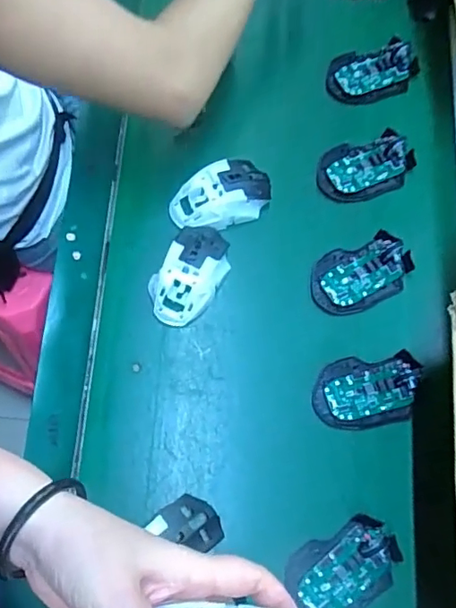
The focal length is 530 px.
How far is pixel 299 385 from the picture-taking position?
1.830 ft

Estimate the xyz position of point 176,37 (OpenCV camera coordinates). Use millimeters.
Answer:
(-49, -231, 510)

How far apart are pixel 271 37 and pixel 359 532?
607mm

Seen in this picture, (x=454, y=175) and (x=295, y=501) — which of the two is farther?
(x=454, y=175)

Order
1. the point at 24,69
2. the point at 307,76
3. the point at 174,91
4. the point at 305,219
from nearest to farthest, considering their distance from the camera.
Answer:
the point at 24,69 < the point at 174,91 < the point at 305,219 < the point at 307,76

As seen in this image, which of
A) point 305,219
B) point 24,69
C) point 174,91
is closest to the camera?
point 24,69

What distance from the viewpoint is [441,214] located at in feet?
2.20

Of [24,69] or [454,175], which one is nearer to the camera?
[24,69]

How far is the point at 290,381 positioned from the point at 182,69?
0.32 meters

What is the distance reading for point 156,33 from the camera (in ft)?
1.65

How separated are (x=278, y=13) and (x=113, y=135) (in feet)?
0.94

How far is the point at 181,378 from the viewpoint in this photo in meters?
0.54

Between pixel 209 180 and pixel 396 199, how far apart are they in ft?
0.74

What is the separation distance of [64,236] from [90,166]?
10.3 cm

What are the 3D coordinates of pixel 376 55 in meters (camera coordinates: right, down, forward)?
(0.179, -0.299, 0.743)

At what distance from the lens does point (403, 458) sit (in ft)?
1.80

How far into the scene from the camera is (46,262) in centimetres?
83.4

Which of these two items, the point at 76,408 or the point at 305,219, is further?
the point at 305,219

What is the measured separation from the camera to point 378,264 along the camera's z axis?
0.62 meters

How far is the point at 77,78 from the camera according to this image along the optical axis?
1.644 feet

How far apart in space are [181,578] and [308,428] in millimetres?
311

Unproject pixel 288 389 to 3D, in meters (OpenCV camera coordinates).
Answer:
(0.062, 0.092, 0.555)

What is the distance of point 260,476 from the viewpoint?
0.51 m
